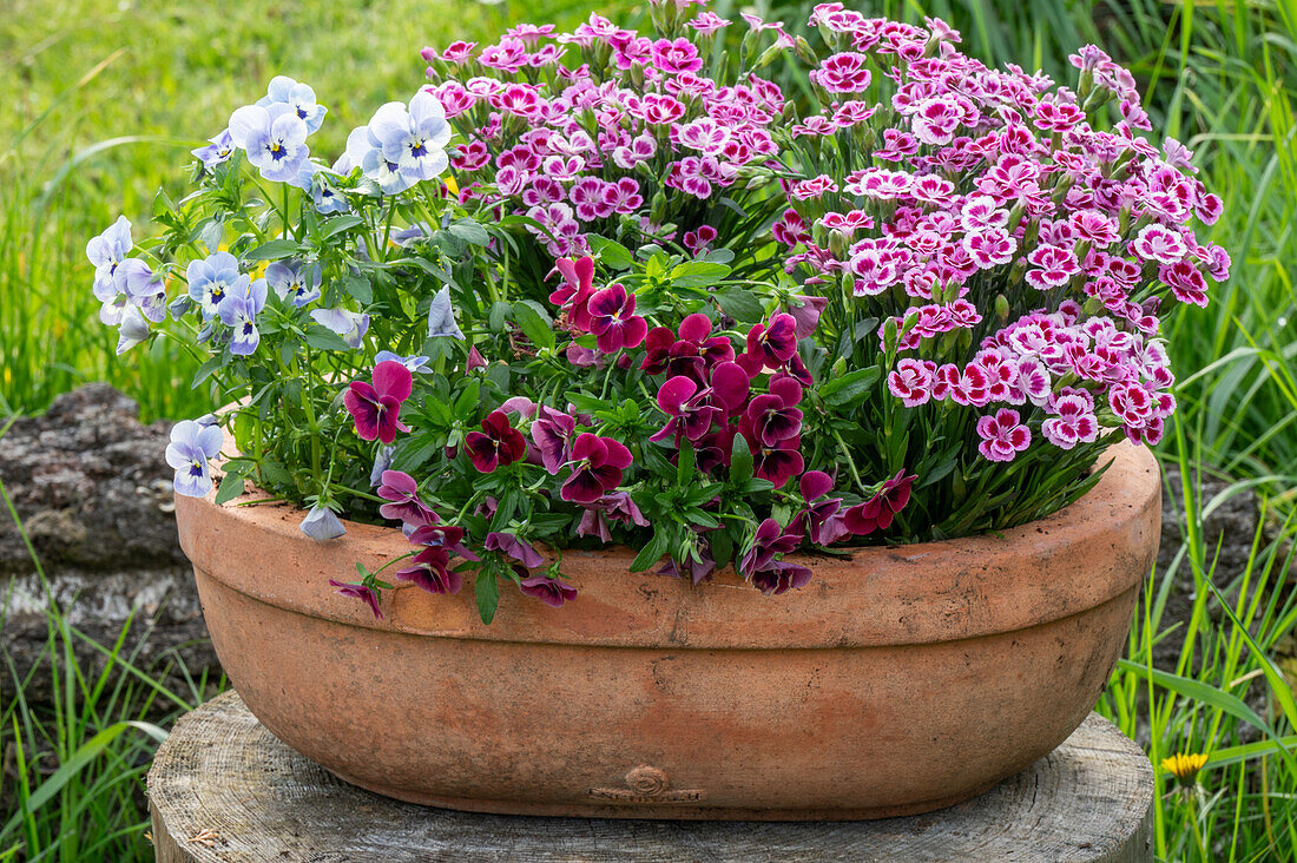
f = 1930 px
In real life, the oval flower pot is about 17.1 inches long.
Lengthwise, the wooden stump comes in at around 20.4 inches.
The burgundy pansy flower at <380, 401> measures 1.3 inches across.
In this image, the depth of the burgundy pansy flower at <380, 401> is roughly 34.9 inches.
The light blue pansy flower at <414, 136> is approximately 1.5 inches in width.
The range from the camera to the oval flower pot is 36.6 inches.
